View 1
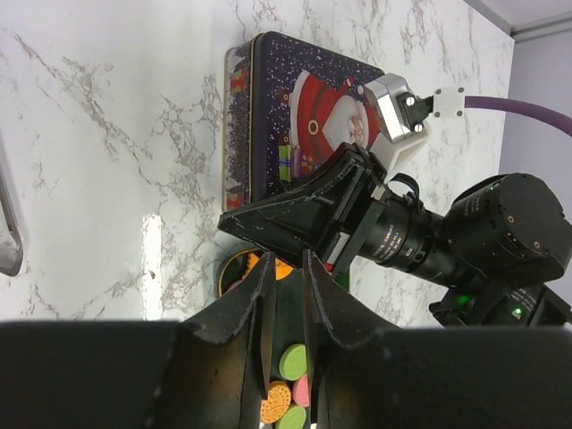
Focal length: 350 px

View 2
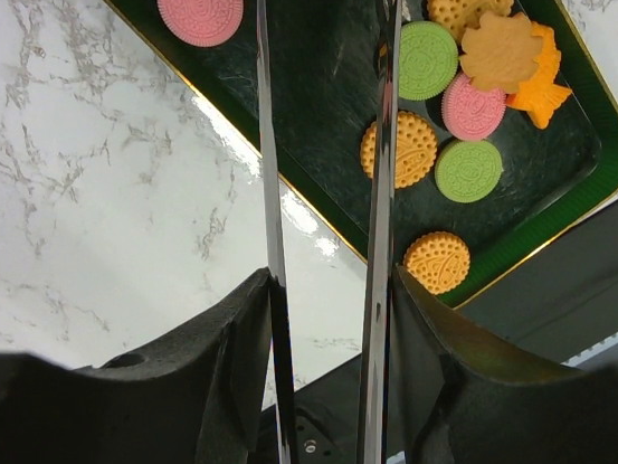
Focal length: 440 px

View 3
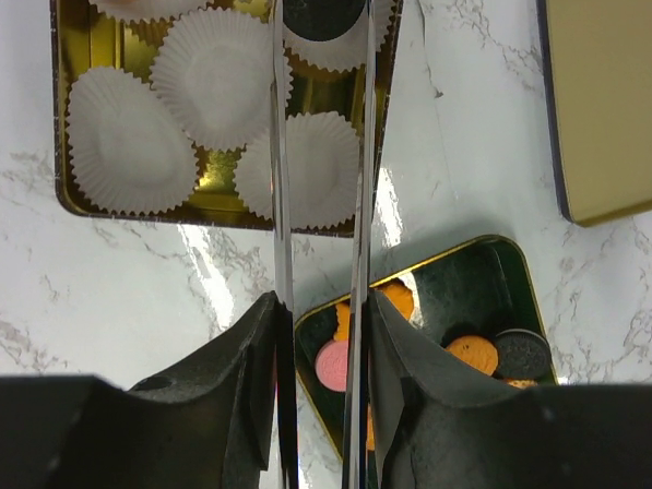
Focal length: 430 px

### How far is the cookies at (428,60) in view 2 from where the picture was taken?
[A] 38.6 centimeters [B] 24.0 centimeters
B

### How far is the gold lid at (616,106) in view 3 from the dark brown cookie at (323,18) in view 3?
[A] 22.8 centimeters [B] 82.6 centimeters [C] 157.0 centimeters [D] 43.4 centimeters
A

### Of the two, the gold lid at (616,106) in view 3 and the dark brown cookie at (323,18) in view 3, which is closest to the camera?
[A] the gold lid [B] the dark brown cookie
B

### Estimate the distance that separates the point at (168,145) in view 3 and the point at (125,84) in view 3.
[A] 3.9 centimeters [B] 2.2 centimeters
A

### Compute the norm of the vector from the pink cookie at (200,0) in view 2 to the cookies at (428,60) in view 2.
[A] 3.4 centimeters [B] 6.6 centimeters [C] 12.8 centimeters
C

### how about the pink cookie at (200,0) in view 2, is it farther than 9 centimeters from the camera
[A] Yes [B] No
A

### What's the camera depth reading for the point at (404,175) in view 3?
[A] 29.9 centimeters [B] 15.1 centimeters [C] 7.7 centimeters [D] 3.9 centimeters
A

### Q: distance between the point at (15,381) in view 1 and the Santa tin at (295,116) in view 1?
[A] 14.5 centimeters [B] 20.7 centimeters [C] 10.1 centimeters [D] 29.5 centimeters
D

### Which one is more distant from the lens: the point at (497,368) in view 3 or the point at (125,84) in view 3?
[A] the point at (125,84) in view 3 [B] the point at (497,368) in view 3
B

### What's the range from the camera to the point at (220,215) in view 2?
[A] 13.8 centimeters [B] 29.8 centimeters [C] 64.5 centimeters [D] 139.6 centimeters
B

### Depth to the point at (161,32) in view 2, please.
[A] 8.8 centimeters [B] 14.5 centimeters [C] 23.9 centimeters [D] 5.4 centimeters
C

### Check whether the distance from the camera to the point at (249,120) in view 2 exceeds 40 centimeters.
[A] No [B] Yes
A

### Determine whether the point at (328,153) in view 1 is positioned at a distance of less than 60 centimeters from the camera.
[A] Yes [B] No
A

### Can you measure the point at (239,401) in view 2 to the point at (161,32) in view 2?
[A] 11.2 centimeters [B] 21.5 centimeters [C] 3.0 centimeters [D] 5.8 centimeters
B

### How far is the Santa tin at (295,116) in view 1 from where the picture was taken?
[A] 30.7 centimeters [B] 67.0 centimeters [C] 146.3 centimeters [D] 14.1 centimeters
A

